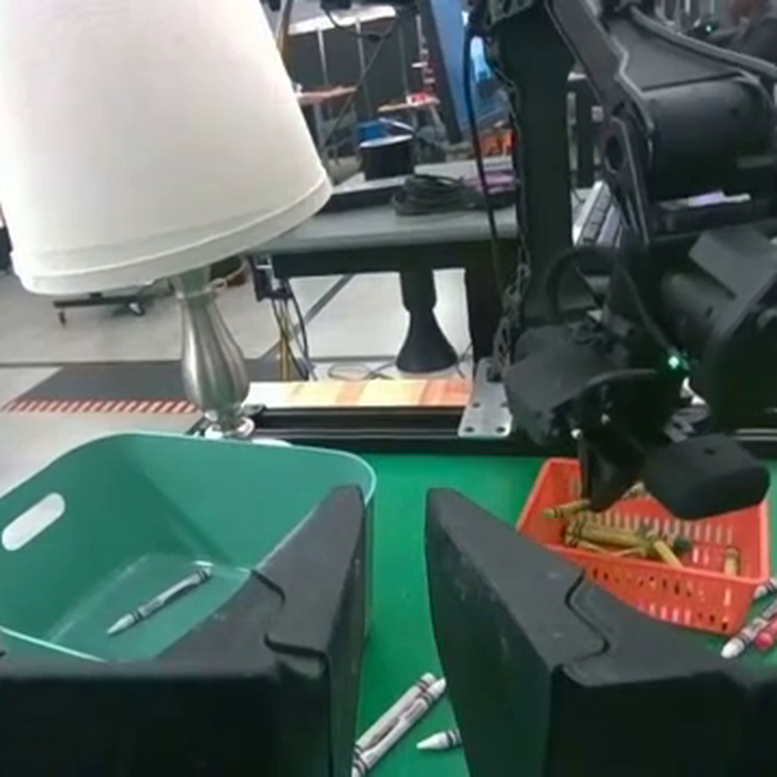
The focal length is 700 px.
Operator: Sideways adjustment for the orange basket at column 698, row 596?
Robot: Right: 0.219 meters.
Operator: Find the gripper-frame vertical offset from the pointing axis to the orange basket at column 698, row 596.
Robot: Down: 0.213 meters.
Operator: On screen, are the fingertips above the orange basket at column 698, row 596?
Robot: Yes.
